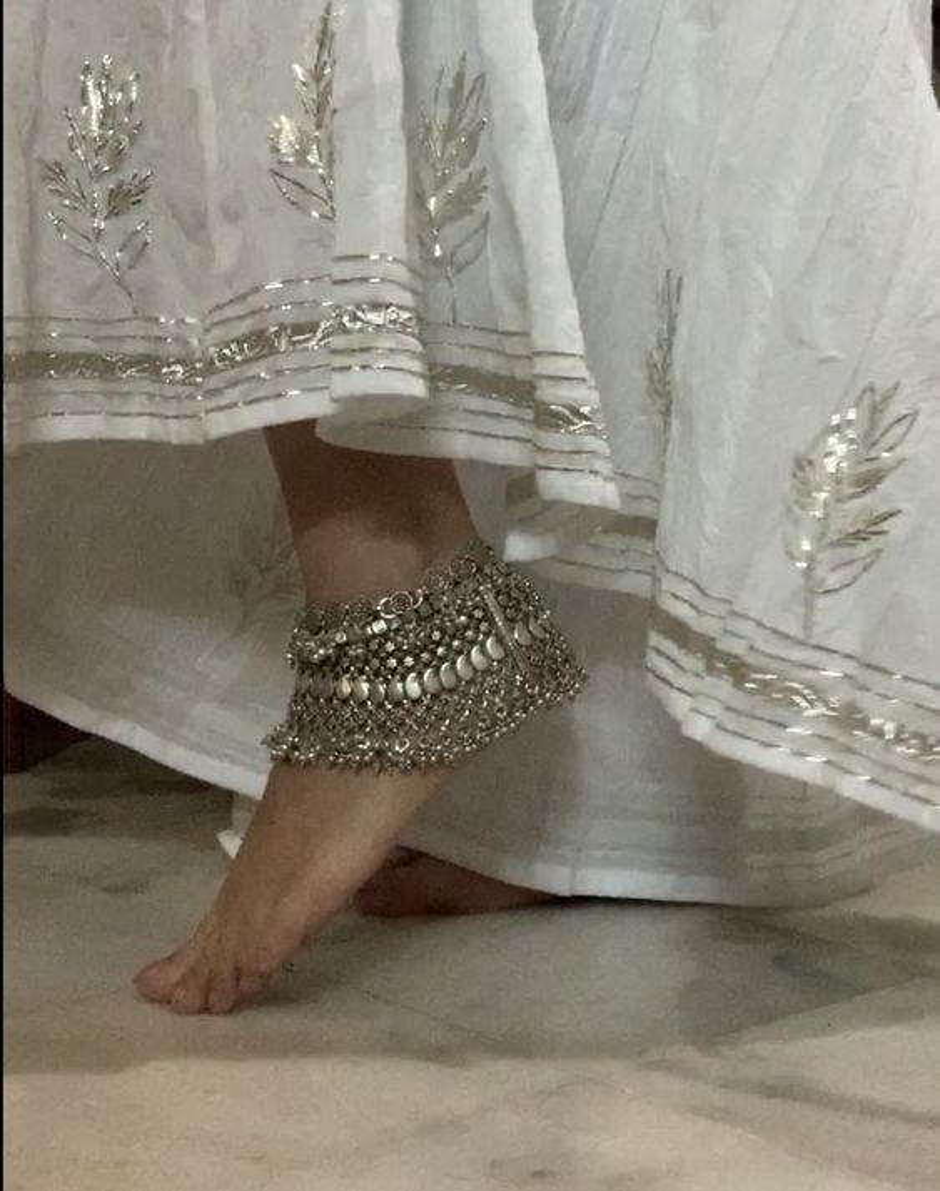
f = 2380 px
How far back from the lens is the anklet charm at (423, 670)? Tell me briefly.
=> The range from the camera to the anklet charm at (423, 670) is 951 millimeters.
